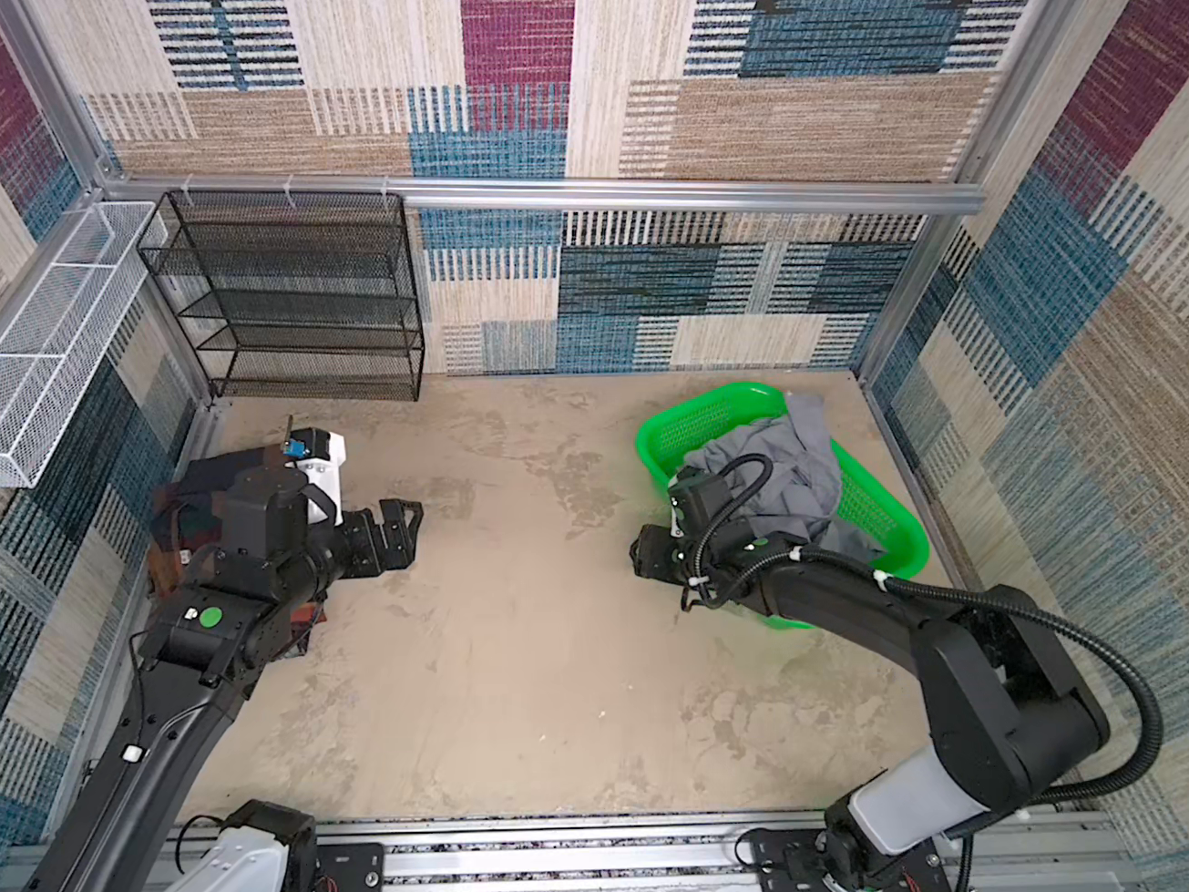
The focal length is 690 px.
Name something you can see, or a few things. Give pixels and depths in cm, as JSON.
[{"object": "black wire shelf rack", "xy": [338, 315], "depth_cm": 116.8}]
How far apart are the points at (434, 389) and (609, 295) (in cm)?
34.4
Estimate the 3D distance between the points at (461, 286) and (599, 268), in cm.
22.7
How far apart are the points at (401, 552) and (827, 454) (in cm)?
64.8
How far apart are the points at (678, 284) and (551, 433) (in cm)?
32.1
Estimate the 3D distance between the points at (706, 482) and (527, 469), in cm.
41.5
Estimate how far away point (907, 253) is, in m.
1.094
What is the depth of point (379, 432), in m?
1.165
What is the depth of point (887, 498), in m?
0.954
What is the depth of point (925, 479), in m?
1.122
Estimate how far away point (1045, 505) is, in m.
0.869
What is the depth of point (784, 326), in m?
1.213
